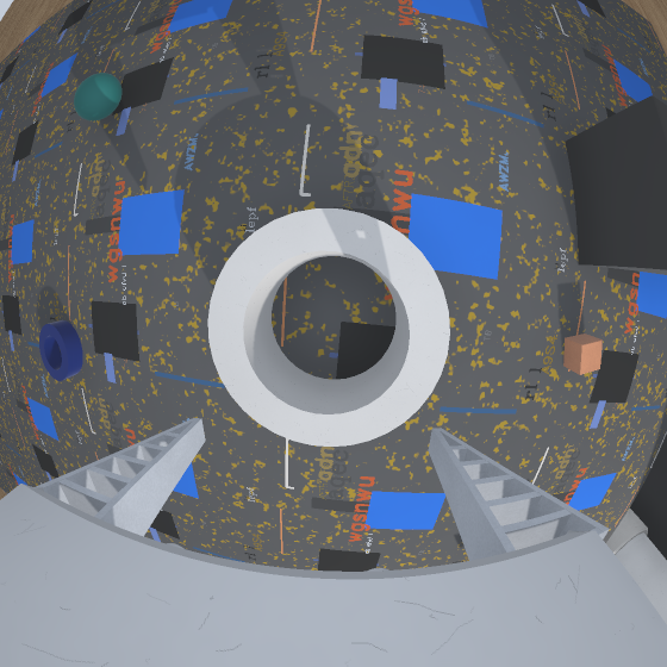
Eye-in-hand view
What is the distance between the surface at (47,290) and the ball at pixel (98,97), measured point to point? No need to be exact. Reply in plain English.
Answer: The straight-line distance between the surface at (47,290) and the ball at pixel (98,97) is 183 mm.
How far away does the ball at pixel (98,97) sit from the point where this was shot? No need to be exact. Reply in plain English.
Answer: Looking through the camera, the ball at pixel (98,97) is about 125 mm away.
The surface at (47,290) or the block at pixel (583,354): which one is farther away from the camera? Reply in plain English.
Answer: When the surface at (47,290) and the block at pixel (583,354) are compared by camera distance, the farther is the surface at (47,290).
